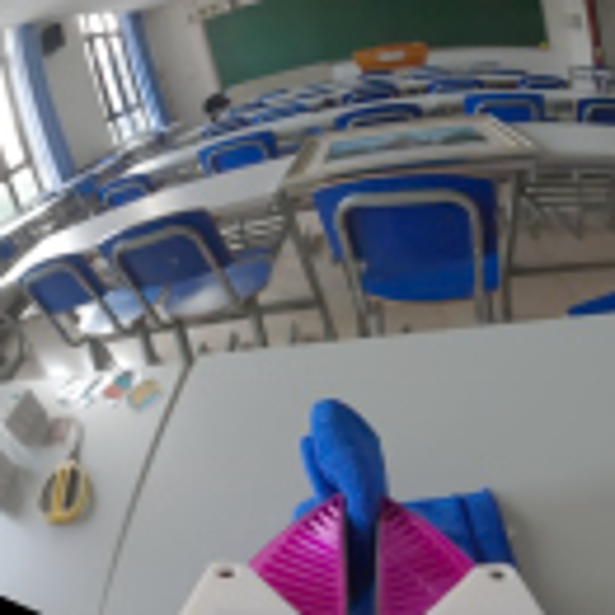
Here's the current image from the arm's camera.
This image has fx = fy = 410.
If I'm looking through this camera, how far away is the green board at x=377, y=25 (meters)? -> Around 5.342 m
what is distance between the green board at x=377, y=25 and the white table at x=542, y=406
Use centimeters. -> Around 687.1 cm
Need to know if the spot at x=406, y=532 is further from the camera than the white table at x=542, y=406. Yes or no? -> No
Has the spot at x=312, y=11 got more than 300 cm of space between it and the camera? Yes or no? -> Yes
